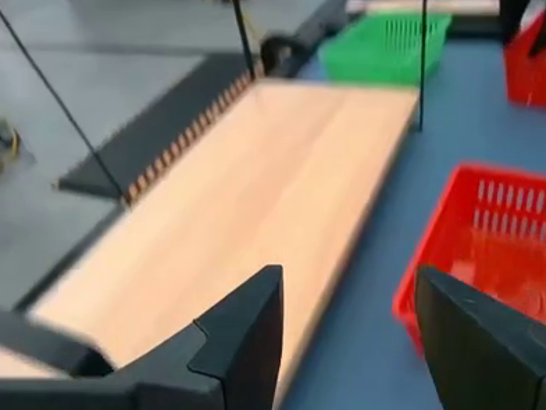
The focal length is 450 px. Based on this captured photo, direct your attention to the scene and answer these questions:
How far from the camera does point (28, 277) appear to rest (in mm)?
1891

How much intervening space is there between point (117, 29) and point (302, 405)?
15.196 feet

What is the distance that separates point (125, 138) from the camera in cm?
265.1

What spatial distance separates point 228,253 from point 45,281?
69.77 inches

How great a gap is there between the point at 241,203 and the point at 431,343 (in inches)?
11.53

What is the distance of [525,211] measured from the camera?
1.082ft

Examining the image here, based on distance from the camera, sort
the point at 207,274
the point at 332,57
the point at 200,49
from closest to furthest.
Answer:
1. the point at 207,274
2. the point at 332,57
3. the point at 200,49

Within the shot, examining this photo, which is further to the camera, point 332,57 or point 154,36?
point 154,36

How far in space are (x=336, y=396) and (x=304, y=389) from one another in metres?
0.022

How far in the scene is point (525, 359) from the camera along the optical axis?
0.059 meters

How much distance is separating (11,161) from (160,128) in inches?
35.16

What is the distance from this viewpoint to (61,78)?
356.4cm

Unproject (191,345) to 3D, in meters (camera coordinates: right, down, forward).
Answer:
(-0.012, 0.021, 0.069)

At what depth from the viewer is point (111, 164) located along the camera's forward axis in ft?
7.997

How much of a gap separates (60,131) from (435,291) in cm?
317.0

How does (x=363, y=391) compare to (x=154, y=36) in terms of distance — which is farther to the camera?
(x=154, y=36)

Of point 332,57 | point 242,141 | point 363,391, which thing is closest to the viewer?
point 363,391

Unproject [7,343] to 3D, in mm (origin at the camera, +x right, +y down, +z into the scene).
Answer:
(-73, 39, 129)

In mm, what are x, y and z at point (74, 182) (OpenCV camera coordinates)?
(-1014, -113, 2381)

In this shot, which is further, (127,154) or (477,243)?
(127,154)

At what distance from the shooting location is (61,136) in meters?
2.858

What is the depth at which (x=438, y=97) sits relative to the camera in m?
0.541

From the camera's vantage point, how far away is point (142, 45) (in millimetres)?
3849
